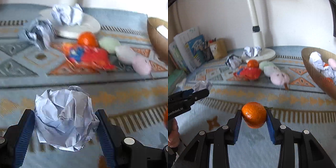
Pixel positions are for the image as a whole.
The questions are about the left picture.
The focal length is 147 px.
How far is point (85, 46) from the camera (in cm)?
23.3
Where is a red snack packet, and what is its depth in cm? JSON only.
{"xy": [88, 56], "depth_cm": 22.1}
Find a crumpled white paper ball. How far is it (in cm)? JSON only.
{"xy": [66, 118], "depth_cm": 8.9}
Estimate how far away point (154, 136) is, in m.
0.155
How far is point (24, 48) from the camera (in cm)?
24.5
